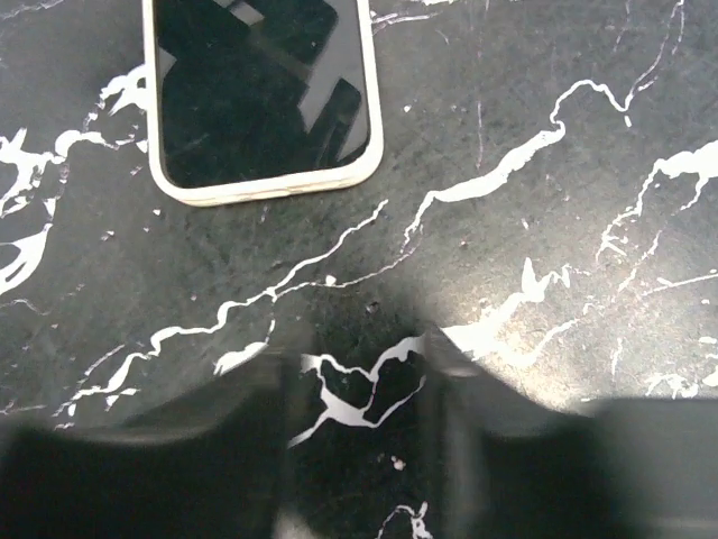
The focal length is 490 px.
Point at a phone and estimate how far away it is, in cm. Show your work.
Position in the image: (265, 115)
Edge pixels: (149, 103), (378, 94)
Size in pixels = √((378 − 149)² + (103 − 94)²) = 229 px
True size ≈ 7.6 cm
Depth = focal length × true size / size in pixels = 490 × 7.6 / 229 = 16.3 cm
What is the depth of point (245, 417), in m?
0.078
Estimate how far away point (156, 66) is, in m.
0.162
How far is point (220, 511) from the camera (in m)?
0.064
